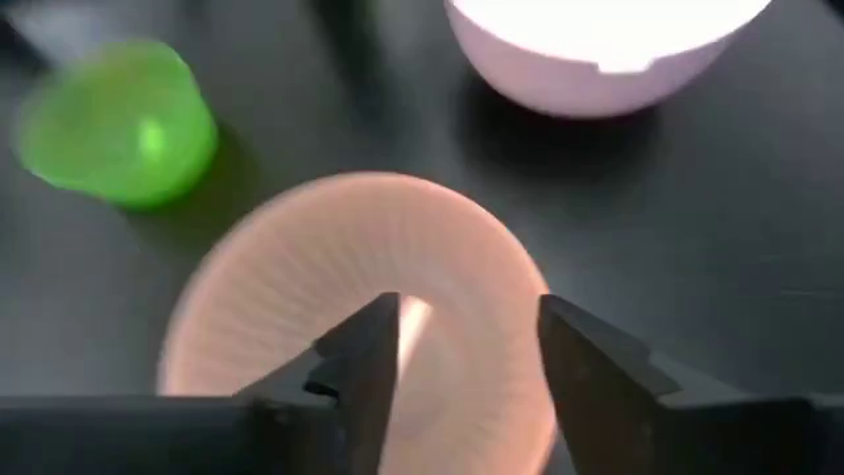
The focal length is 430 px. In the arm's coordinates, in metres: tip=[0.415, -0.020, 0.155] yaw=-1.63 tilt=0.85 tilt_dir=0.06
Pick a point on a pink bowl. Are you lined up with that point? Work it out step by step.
Pink bowl: pixel (317, 271)
Where the gripper would land, going straight down: (477, 397)
Error right in the picture ≈ -0.091 m
Error up in the picture ≈ 0.069 m
Picture right, in the arm's axes = (cos(yaw), sin(yaw)) = (cos(-1.63), sin(-1.63)) = (-0.059, -0.998)
Picture up, in the arm's axes = (-sin(yaw), cos(yaw)) = (0.998, -0.059)
Move = error right × picture right + error up × picture up = -0.091 × (-0.059, -0.998) + 0.069 × (0.998, -0.059) = (0.074, 0.087) m
Target = tip + move = (0.415, -0.020) + (0.074, 0.087) = (0.489, 0.067) m
Distance to move = √(0.074² + 0.087²) = 0.114 m
Lined up (within 0.02 m)? 0.114 ≥ 0.02, so no
